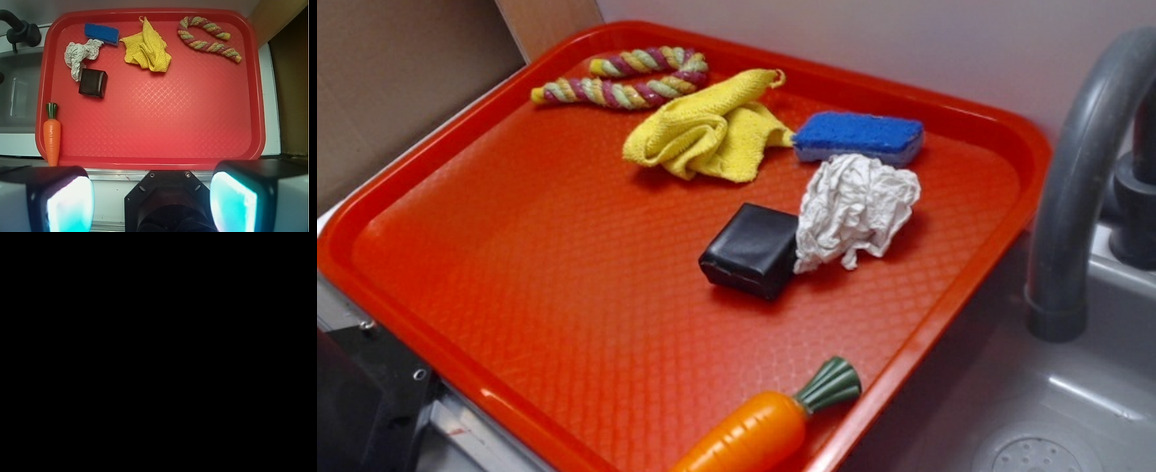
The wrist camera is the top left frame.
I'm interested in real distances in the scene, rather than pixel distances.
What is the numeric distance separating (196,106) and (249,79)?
0.116 meters

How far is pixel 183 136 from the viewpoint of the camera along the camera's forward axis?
11.25 inches

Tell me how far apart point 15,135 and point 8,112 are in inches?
2.08

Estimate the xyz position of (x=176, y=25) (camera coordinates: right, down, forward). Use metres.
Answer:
(0.057, -0.181, 0.305)

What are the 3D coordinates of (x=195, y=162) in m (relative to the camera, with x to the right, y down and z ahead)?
(0.083, 0.076, 0.270)

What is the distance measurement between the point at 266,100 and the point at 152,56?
236mm

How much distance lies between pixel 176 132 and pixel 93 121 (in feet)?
0.496

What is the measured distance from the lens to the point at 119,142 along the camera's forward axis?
0.943ft

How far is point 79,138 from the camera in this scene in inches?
11.44

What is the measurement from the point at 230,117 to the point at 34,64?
16.05 inches

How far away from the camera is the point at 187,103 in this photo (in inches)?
11.46

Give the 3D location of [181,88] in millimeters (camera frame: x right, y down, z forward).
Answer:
(65, -55, 294)

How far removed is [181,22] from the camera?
294 mm

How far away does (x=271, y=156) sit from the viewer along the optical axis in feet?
0.945

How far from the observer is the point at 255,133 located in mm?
279

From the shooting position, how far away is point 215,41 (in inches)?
11.73

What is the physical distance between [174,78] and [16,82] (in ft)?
1.082

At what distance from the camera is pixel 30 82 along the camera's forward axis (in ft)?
1.045
